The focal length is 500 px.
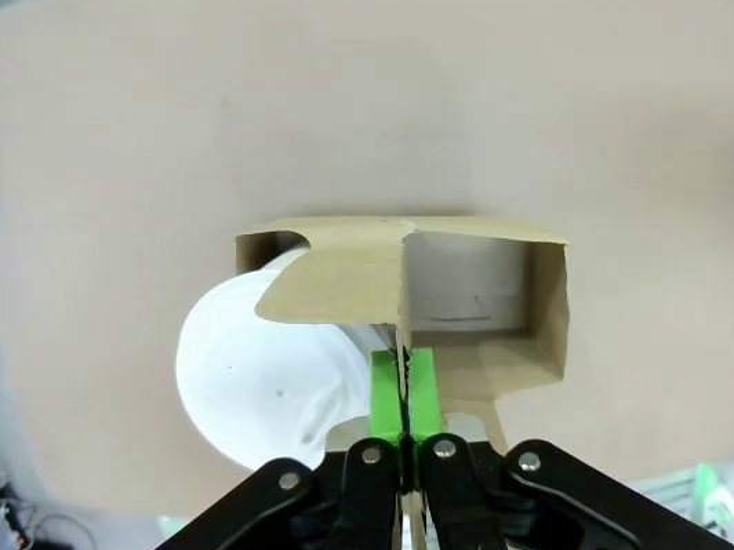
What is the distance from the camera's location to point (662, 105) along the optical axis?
1.329 ft

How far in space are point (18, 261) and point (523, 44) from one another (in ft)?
1.86

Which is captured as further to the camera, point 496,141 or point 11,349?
point 11,349

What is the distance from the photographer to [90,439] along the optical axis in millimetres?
492

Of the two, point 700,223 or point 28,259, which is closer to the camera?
point 700,223

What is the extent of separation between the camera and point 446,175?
429 millimetres

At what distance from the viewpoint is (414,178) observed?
43.1cm

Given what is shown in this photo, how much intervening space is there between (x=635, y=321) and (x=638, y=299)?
22 millimetres

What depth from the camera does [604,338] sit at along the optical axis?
44.7 centimetres

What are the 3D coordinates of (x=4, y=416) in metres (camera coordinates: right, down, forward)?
(-1.415, 0.562, 1.537)

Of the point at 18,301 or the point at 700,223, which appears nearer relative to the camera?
the point at 700,223

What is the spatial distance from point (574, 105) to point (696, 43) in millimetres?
166

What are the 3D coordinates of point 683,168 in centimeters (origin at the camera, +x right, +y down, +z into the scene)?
(31.0, -10.3, 41.4)

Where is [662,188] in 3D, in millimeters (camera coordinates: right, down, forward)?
(285, -83, 419)

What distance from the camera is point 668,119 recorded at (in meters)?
0.41

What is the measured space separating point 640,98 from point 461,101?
178mm

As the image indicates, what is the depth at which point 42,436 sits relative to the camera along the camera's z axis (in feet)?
1.63

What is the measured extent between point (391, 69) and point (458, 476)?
38.9 centimetres

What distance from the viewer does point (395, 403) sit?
13.3cm

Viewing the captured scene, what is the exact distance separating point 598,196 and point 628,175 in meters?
0.04

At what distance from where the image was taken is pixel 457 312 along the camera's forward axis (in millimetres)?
449
